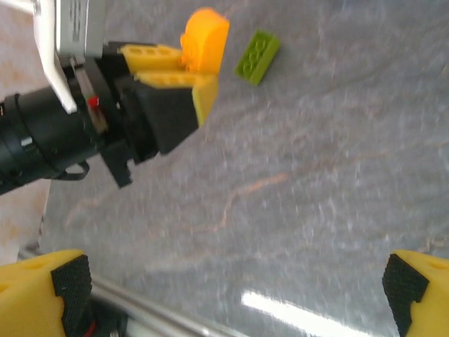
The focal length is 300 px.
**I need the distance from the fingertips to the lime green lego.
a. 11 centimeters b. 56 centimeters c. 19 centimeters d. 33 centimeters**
d

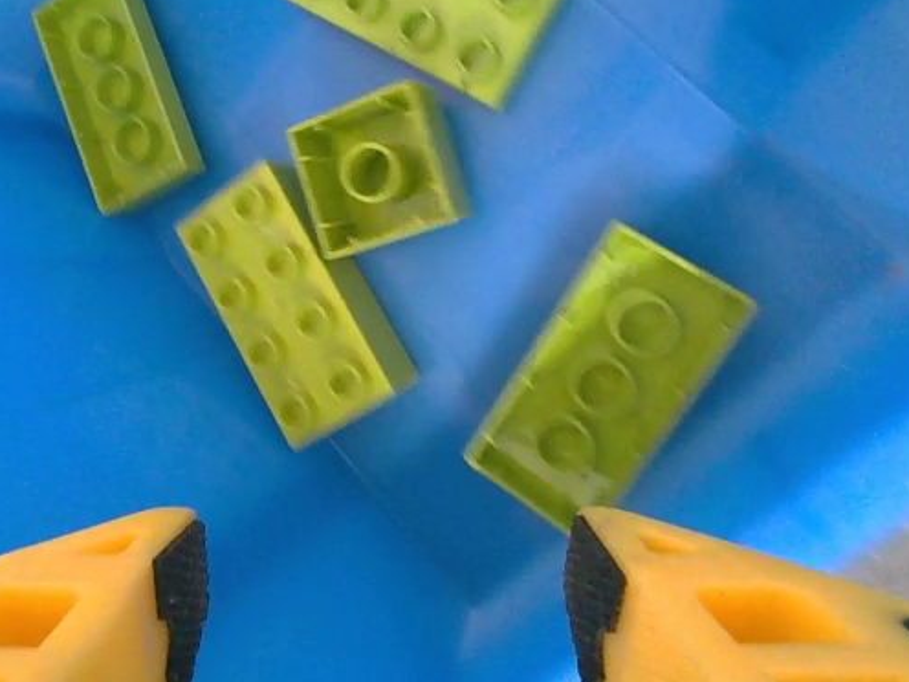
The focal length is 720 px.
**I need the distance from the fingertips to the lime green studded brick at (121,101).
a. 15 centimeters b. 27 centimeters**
a

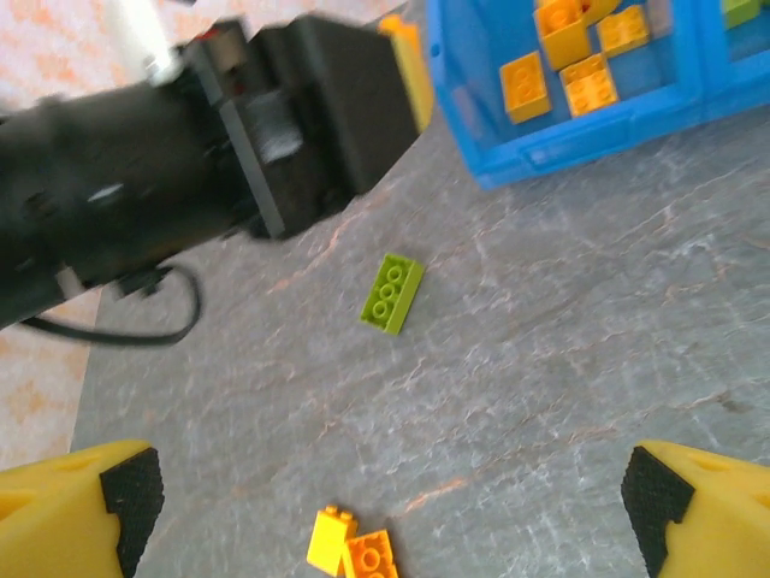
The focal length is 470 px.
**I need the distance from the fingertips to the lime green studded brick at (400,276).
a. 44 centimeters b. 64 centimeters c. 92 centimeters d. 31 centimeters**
d

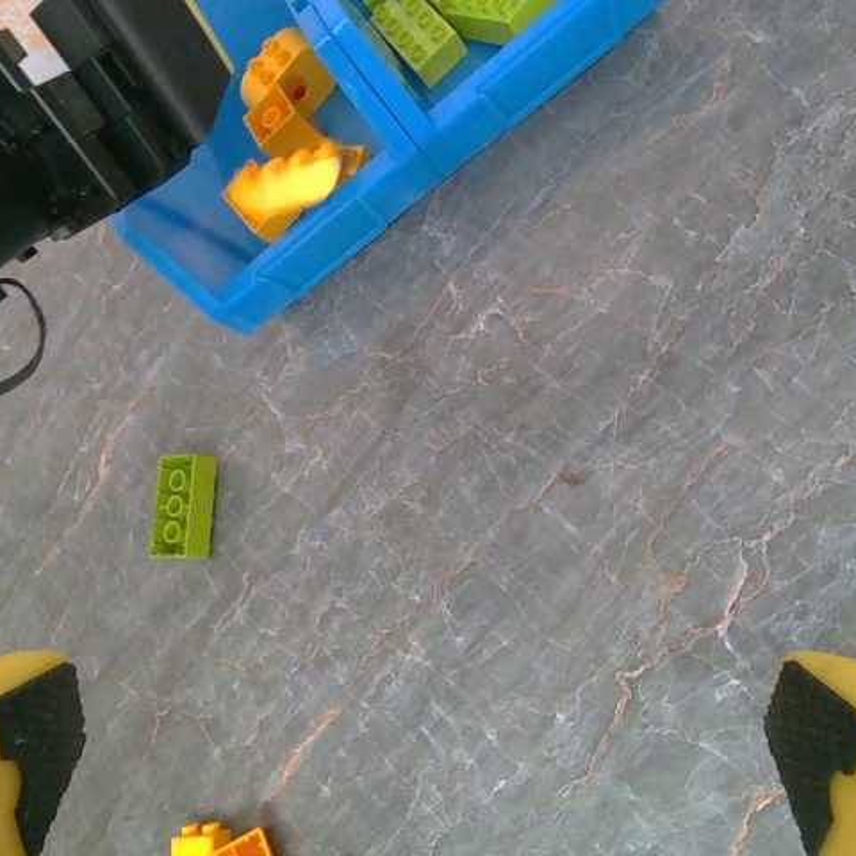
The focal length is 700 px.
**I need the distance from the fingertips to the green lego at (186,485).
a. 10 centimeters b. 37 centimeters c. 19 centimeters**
b

